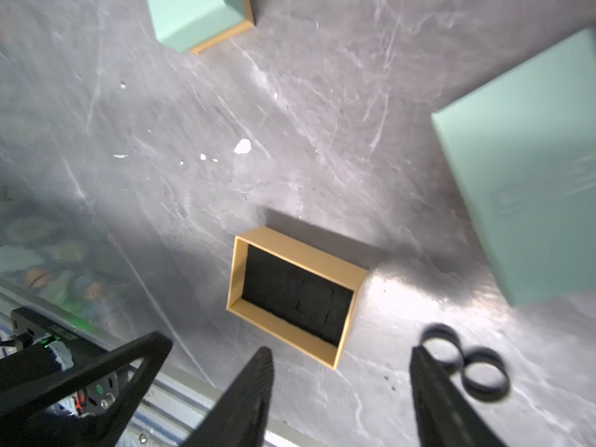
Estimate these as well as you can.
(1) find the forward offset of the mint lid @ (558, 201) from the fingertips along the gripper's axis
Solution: 0.021 meters.
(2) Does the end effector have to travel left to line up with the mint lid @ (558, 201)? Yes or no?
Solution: No.
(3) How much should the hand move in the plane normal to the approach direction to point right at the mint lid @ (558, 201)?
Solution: Right 0.079 meters; up 0.053 meters.
